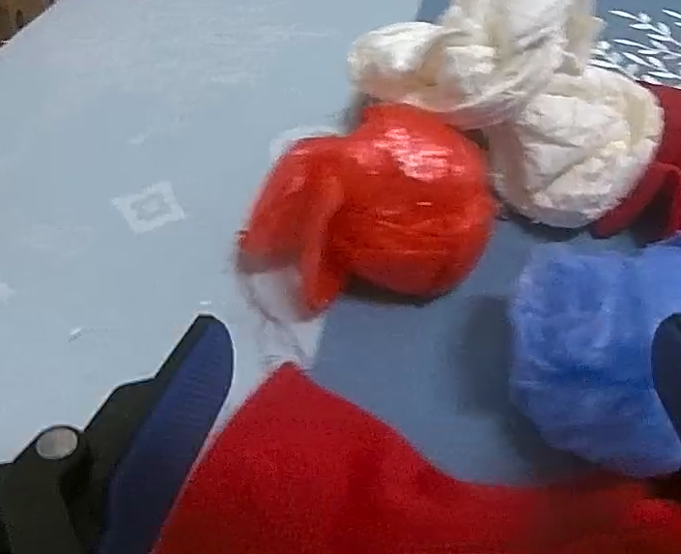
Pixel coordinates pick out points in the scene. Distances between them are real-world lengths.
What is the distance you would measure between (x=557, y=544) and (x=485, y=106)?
0.379 feet

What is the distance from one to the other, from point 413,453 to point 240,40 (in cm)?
24.0

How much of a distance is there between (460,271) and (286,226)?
51mm

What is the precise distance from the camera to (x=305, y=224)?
16.2cm

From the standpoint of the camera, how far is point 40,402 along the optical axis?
163 mm

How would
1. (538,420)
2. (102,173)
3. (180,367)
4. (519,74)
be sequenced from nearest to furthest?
(180,367)
(538,420)
(519,74)
(102,173)

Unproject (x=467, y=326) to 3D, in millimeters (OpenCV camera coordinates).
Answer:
(37, 15, 172)

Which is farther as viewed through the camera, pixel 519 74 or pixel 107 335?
pixel 107 335

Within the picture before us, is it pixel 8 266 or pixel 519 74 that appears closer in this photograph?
pixel 519 74

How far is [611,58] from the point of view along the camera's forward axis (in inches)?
10.39

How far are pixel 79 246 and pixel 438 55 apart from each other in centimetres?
14.3

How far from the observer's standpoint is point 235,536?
0.131m

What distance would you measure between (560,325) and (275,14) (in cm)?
26.2

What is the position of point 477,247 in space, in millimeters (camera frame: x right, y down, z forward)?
(39, -8, 165)

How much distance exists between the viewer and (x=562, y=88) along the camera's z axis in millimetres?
170

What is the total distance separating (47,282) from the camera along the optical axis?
194 mm

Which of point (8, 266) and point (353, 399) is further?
point (8, 266)

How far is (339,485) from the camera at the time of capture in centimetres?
14.0

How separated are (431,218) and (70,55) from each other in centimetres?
26.1

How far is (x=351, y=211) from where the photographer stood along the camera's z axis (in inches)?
6.26

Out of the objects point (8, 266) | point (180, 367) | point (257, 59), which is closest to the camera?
point (180, 367)

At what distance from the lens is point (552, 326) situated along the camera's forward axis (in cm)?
12.8

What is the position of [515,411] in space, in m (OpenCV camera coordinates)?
(0.045, 0.037, 0.152)
